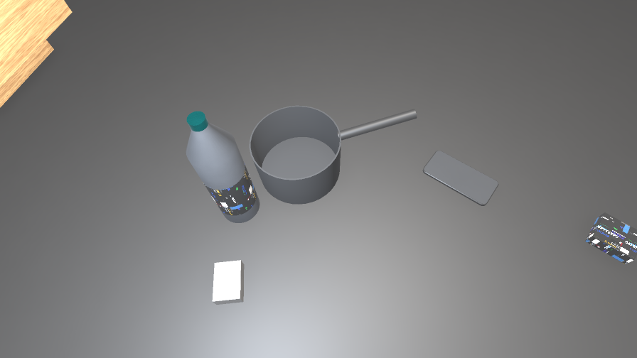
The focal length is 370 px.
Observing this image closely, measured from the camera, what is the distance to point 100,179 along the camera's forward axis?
914mm

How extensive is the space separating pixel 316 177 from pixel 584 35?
37.32 inches

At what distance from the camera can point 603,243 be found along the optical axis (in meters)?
0.742

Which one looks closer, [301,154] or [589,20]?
[301,154]

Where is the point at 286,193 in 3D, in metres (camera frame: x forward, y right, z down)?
(0.809, -0.069, 0.032)

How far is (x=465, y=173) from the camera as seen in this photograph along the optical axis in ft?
2.822

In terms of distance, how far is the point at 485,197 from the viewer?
0.826 meters

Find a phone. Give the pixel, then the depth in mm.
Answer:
(461,177), 855 mm

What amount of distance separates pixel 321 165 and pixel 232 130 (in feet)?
0.867

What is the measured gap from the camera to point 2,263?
2.668 ft

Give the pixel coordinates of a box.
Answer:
[613,238]

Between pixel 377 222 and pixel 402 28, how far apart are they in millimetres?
663

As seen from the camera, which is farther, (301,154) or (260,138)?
(301,154)

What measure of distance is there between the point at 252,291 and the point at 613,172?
85.5 centimetres

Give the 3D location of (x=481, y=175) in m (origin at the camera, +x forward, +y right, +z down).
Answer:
(0.856, 0.378, -0.009)

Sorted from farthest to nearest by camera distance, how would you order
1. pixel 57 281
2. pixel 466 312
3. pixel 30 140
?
1. pixel 30 140
2. pixel 57 281
3. pixel 466 312

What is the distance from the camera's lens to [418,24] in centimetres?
115.1

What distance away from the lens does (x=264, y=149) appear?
2.946 ft

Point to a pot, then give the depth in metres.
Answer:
(305,150), 0.922 metres

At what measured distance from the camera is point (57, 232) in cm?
84.5

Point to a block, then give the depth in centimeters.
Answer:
(228, 283), 73.4 centimeters
